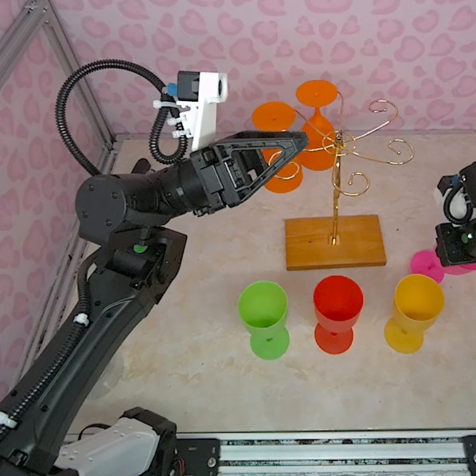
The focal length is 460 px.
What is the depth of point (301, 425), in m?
0.79
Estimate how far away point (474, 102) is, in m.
1.19
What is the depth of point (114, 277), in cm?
48.9
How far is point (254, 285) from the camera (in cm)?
77.4
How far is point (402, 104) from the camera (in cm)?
118.4
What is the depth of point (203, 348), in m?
0.87
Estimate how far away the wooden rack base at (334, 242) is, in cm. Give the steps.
Opposite edges: (286, 245), (383, 239)
Actual span: about 21.5 cm
Span in pixels = sqrt((383 - 286)^2 + (245 - 239)^2) = 97 px
Depth = focal length * actual span / span in pixels = 460 * 21.5 / 97 = 102.0 cm
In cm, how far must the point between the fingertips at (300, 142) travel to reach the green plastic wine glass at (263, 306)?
43.1
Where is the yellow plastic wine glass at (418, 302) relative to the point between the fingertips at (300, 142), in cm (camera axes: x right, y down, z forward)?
20.8, 26.1, 32.6
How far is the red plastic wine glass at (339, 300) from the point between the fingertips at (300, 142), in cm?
39.6
